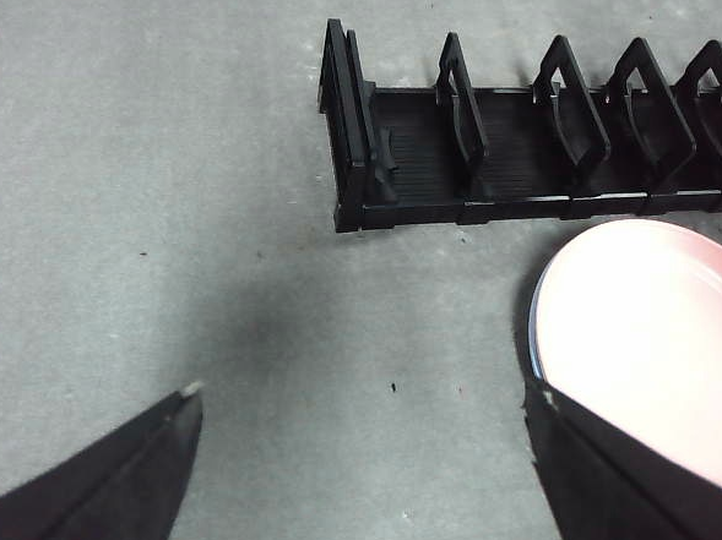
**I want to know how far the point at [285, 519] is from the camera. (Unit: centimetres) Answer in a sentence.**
The camera is separated from the point at [285, 519] by 30.5 centimetres.

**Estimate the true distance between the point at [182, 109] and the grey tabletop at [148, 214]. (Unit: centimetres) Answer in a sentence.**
Measured in 3D, the distance from the point at [182, 109] to the grey tabletop at [148, 214] is 9.2 centimetres.

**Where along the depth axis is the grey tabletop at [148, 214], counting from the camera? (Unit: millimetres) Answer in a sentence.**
The z-distance from the camera to the grey tabletop at [148, 214] is 371 millimetres.

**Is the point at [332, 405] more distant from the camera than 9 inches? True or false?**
True.

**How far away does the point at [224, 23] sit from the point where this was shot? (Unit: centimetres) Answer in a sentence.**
In this image, the depth of the point at [224, 23] is roughly 45.5 centimetres.

